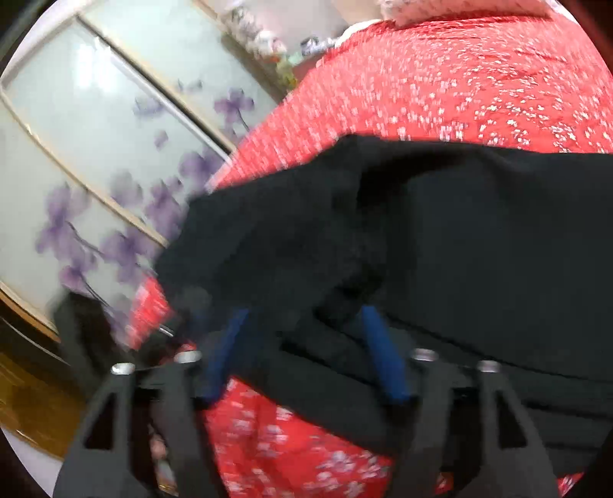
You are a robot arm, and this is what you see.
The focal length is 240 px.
(1) From this vantage point, how far off is the spot at pixel 192,89 (centimetres)?
Solution: ~122.2 cm
(2) Depth reading at the spot at pixel 259,430 (centimetres)?
Solution: ~12.0 cm
(3) The spot at pixel 502,287 and the spot at pixel 438,150: distance (centimetres)?
Solution: ~9.8 cm
(4) Find which of the spot at pixel 132,261 and the spot at pixel 438,150 lies farther from the camera.
Solution: the spot at pixel 132,261
(5) Checking: how far is the spot at pixel 502,319 from my camera right now (centimetres)?
Solution: ~8.5 cm
(6) Estimate the distance that separates the spot at pixel 192,89 and the spot at pixel 132,261. Report lengths in centimetres.
Solution: ~121.0 cm
(7) The spot at pixel 437,313 is how far from the camera (centimetres)?
Solution: ~11.1 cm
(8) Between the spot at pixel 502,319 and the spot at pixel 437,313, how far is it (centimetres)?
Solution: ~3.9 cm
